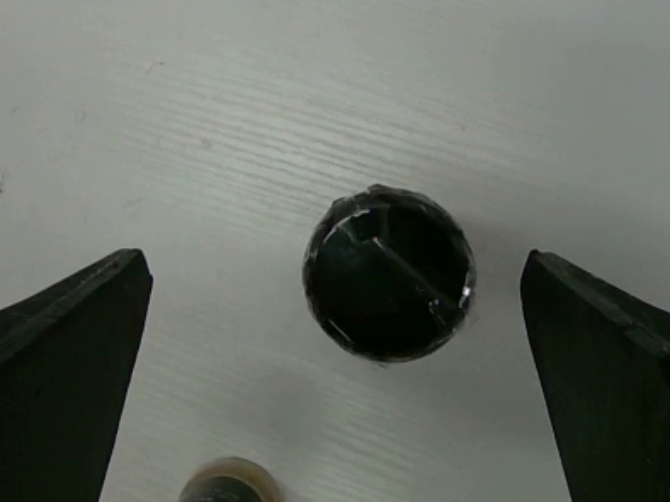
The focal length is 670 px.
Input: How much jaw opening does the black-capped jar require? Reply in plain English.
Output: Probably around 4.0 cm.
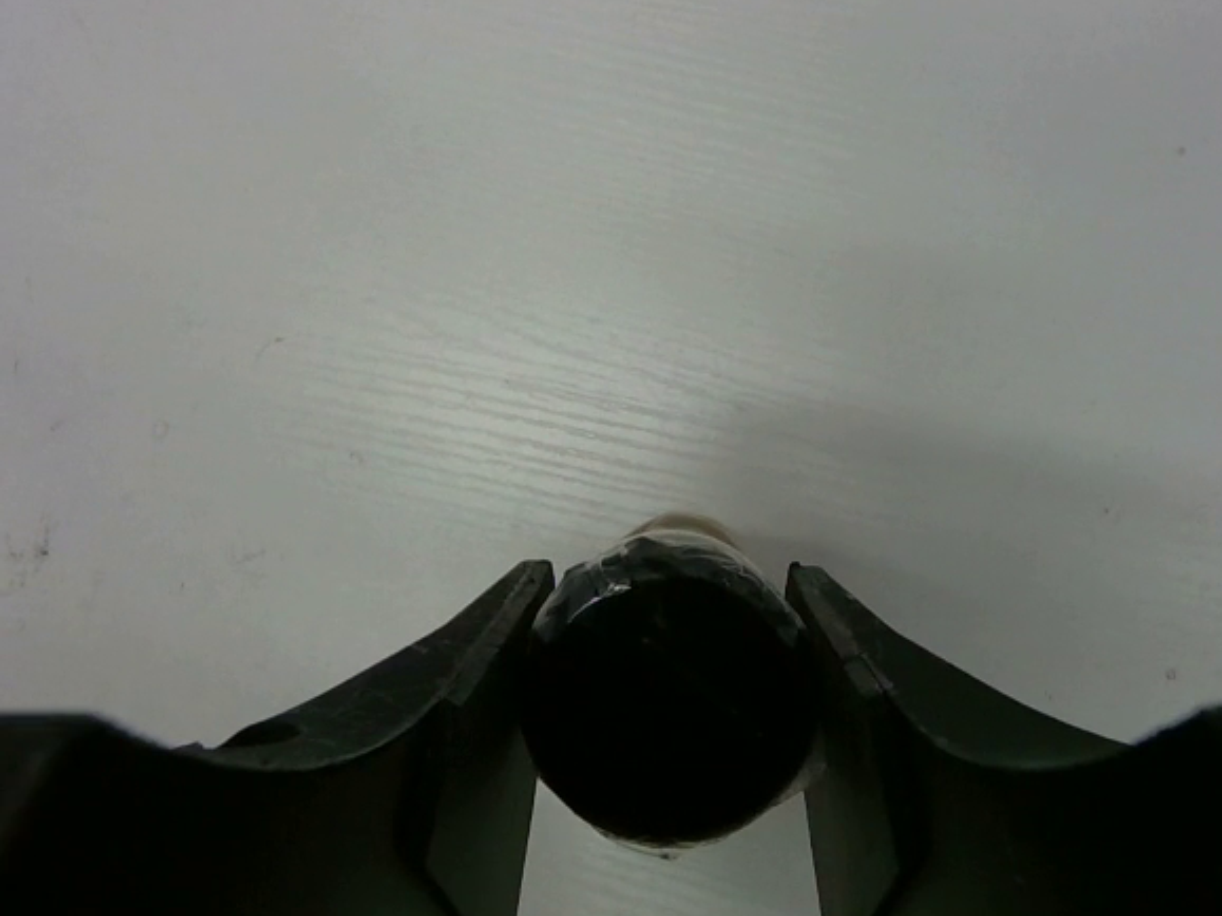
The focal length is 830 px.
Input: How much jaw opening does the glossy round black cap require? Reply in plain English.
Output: Probably around 4.0 cm.
